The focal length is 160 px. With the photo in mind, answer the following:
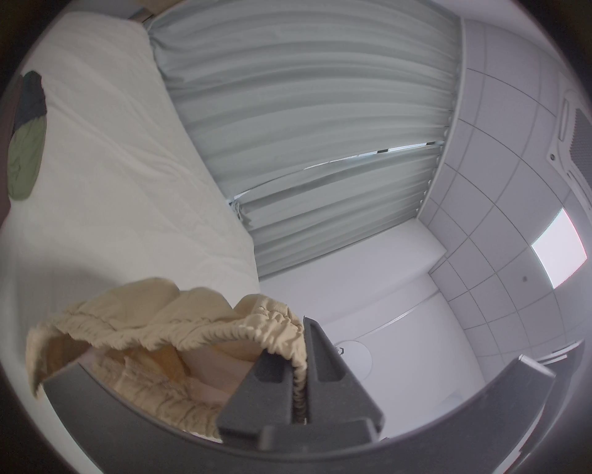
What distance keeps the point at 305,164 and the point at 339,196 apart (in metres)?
0.508

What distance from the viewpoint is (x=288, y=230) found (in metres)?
1.757

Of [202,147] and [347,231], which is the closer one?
[202,147]

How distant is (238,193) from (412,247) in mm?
2495

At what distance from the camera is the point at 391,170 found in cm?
145.1

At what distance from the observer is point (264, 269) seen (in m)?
2.074

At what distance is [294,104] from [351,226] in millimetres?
1516

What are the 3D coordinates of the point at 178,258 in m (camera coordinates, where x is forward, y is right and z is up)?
(0.471, -0.402, -0.074)

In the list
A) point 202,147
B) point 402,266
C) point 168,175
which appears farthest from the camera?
point 402,266

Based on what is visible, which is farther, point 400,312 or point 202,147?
point 400,312

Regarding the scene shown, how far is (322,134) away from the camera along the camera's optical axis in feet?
3.500

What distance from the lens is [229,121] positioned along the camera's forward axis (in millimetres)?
843

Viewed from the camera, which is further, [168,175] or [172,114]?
[172,114]

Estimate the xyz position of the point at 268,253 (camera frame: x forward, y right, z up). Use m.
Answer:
(1.875, -0.326, -0.193)

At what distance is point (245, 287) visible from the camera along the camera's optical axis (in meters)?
0.991

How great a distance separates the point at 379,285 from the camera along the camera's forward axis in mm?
1968

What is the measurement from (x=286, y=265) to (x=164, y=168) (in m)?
1.823

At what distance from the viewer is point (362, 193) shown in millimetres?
1613

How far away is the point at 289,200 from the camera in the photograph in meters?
1.420

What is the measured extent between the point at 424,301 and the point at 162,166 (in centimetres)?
354.3

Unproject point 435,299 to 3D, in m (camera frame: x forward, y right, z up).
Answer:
(2.164, 2.487, -1.115)

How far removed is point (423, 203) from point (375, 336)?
222.8 cm

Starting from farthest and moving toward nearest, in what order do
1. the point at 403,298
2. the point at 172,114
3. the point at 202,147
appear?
1. the point at 403,298
2. the point at 202,147
3. the point at 172,114
